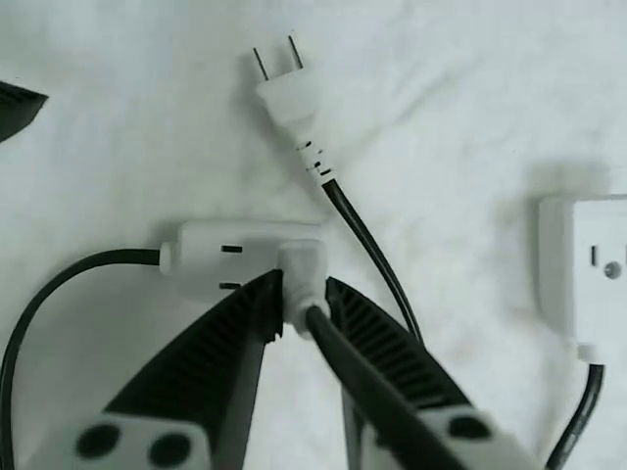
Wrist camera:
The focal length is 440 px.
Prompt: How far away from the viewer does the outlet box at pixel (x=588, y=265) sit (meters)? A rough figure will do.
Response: 0.14 m

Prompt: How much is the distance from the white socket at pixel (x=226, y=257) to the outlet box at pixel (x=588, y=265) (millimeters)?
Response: 117 mm

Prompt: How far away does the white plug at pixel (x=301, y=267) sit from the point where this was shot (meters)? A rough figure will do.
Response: 0.13 m

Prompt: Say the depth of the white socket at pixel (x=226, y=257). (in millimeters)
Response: 149 mm

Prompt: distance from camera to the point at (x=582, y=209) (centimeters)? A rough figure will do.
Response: 14 cm

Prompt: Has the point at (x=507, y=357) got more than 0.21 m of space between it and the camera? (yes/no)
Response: no

